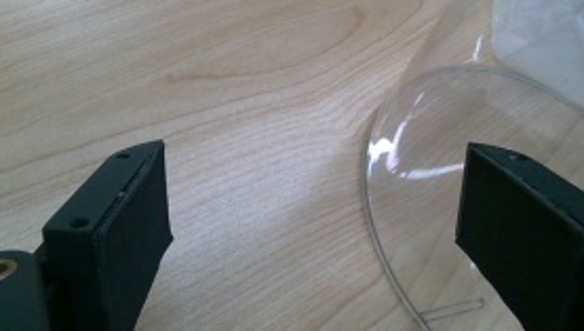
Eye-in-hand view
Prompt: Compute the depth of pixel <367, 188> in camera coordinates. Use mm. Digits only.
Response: 168

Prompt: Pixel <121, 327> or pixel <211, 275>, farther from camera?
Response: pixel <211, 275>

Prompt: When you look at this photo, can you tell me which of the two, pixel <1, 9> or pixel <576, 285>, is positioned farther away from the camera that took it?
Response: pixel <1, 9>

